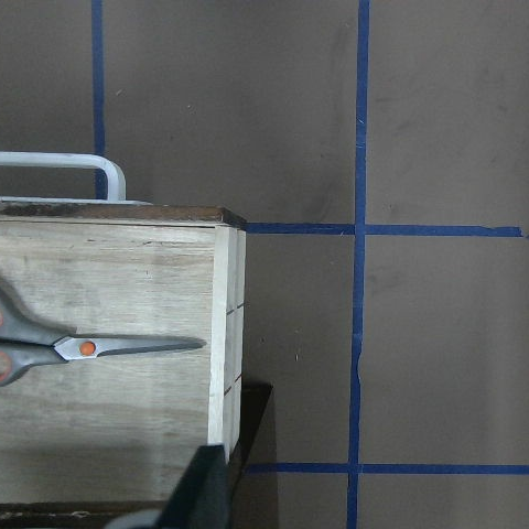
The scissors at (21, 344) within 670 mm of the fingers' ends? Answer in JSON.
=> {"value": true}
